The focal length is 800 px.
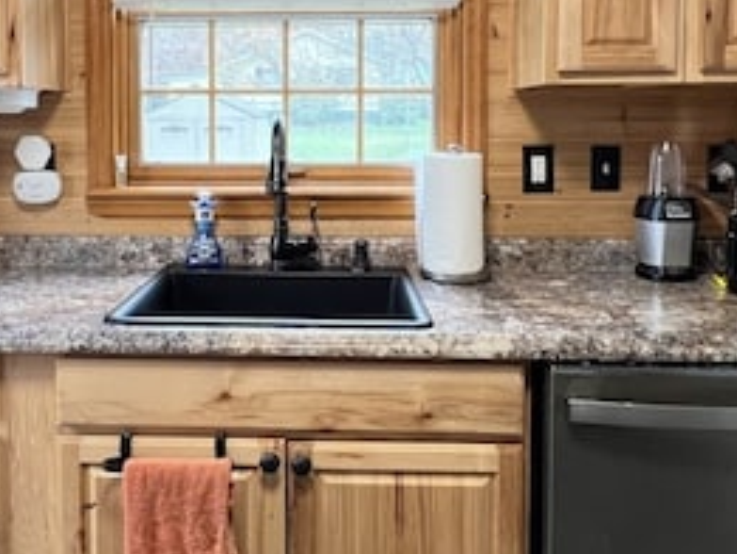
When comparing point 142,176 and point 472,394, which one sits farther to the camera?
point 142,176

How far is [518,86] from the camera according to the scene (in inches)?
82.2

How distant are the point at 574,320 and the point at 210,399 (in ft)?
2.43

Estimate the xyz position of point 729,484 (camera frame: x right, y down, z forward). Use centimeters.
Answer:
(65, 36, 160)

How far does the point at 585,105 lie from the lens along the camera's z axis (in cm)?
214

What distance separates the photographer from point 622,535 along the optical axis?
1.62m

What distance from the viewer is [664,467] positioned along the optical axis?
1.59m

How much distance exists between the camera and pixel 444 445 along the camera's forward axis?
5.29ft

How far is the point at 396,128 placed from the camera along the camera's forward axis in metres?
2.21

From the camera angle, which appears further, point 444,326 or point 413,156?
point 413,156

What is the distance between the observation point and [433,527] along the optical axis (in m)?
1.64

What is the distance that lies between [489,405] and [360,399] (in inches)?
9.7

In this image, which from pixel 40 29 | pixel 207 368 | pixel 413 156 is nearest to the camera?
pixel 207 368

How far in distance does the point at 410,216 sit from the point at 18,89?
1.06 metres

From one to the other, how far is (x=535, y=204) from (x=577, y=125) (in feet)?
0.79

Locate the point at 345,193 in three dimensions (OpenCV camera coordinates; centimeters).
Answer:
(-7, -24, 216)

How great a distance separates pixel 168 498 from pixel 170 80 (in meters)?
1.14

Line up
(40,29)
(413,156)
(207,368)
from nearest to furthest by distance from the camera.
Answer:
1. (207,368)
2. (40,29)
3. (413,156)

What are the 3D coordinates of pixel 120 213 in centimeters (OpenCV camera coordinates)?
(-69, -18, 213)

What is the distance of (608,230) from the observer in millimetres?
2195

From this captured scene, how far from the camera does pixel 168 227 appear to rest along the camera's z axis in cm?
215

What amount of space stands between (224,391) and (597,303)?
84cm
